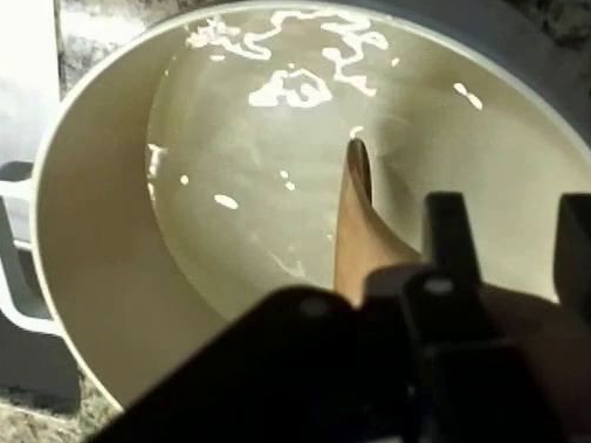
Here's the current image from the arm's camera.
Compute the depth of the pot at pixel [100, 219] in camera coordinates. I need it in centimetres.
39.4
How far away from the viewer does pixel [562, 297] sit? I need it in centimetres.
16.5
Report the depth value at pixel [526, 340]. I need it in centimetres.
12.5
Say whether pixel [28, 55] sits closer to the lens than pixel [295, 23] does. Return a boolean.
false
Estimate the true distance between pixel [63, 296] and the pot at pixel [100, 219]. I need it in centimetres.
3.8
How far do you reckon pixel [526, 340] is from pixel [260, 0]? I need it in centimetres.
18.1
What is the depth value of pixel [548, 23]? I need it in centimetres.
35.5
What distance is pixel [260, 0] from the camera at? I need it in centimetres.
27.5
